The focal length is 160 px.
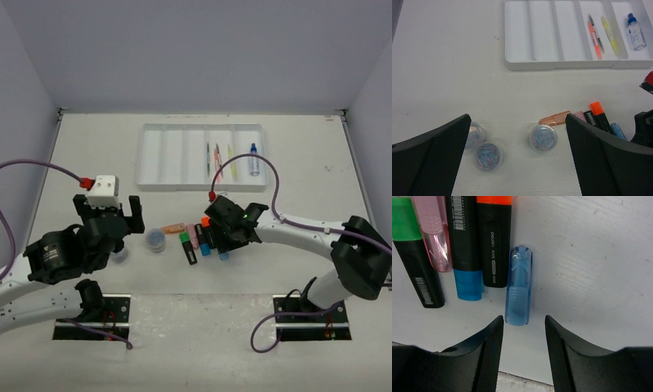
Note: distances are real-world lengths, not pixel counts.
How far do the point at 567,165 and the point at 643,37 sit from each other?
43.7 centimetres

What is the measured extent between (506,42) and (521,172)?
1.117 feet

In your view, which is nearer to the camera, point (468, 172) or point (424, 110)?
point (468, 172)

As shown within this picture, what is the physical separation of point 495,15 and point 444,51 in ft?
0.654

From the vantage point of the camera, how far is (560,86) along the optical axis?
1.429 ft

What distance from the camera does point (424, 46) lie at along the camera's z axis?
0.457m

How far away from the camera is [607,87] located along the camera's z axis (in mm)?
441

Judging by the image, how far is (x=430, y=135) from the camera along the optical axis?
0.307 ft

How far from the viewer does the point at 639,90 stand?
44.3 cm

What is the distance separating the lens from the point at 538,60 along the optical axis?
45.4 cm

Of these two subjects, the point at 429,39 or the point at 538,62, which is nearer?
the point at 538,62

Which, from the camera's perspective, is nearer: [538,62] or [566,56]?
[538,62]

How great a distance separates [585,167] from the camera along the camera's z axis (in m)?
0.107

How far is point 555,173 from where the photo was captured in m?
0.363

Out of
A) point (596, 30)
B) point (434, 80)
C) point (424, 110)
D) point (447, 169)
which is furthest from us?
point (596, 30)

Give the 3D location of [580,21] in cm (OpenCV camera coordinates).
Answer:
(17.6, -24.7, 50.4)

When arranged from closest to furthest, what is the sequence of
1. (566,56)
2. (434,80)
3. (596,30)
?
(434,80) < (566,56) < (596,30)

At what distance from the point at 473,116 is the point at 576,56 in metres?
0.332

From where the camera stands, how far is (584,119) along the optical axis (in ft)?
1.305

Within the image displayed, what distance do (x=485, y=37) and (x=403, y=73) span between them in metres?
0.246

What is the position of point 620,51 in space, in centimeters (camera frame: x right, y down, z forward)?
(28.1, -14.0, 46.1)

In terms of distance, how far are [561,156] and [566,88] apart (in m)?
0.176

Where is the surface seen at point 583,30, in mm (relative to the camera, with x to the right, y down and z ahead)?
(181, -216, 492)
